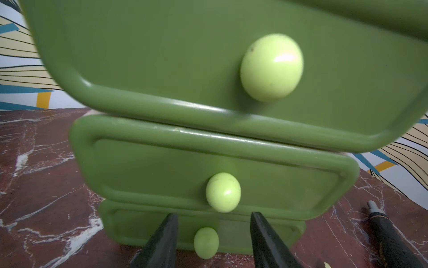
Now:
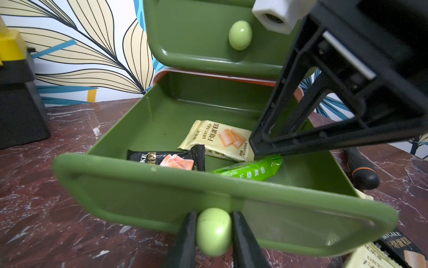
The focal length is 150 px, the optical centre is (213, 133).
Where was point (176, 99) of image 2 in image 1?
hidden
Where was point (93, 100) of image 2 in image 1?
[45, 106]
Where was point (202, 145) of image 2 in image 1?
out of view
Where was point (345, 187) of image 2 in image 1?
moved
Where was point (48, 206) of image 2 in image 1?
out of view
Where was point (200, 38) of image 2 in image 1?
[137, 59]
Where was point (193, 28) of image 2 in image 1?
[116, 33]
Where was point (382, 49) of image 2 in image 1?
moved
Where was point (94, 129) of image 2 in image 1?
[20, 157]
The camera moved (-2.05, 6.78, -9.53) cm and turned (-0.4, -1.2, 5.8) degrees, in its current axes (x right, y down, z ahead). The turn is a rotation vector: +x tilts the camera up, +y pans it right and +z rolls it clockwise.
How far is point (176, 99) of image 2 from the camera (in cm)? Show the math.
Match in image 1: hidden, so can't triangulate
Estimated depth ≈ 24.8 cm
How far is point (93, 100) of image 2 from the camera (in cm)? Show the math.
Match in image 1: (45, 106)
Lens distortion: small
With the camera's turn undone = (45, 106) rotated by (0.4, 1.2, -5.8) degrees = (50, 122)
Parallax in x = 50 − 93 = -43 px
Pixels from centre = 50 − 213 = -163 px
Depth = (focal length × move right − pixels from centre × move ahead) / parallax = (150 × (-2.05) − (-163) × (-9.53)) / (-43) = (-307.5 − 1553.39) / (-43) = -1860.89 / (-43) = 43.3 cm
